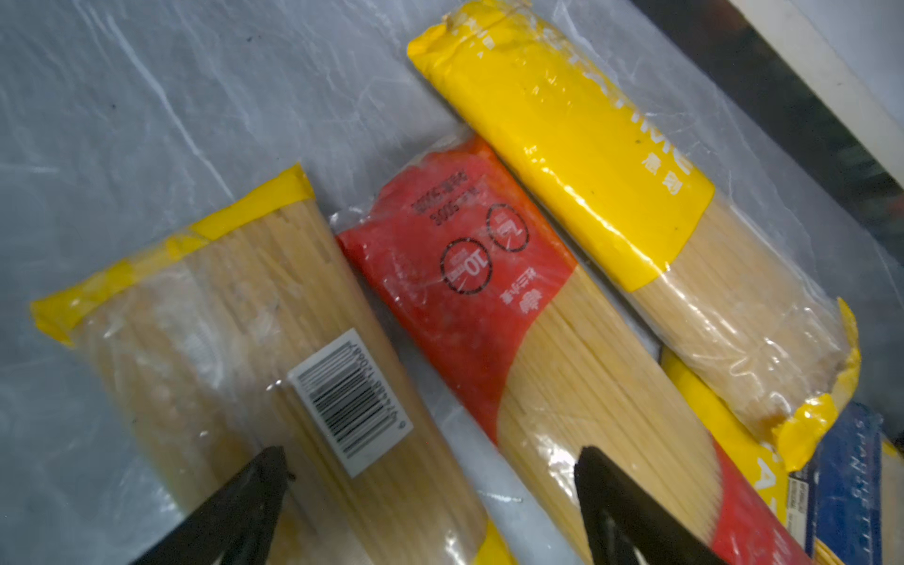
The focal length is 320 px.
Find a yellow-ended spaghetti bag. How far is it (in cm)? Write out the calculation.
Location: (732, 307)
Edges: (597, 262), (695, 169)
Span in the image = sqrt((695 - 597)^2 + (262 - 169)^2) = 135 px
Real span ≈ 6.4 cm
Depth = focal length * real span / span in the image = 320 * 6.4 / 135 = 15.2 cm
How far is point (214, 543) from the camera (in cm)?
6.4
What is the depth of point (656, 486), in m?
0.126
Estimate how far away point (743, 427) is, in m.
0.170
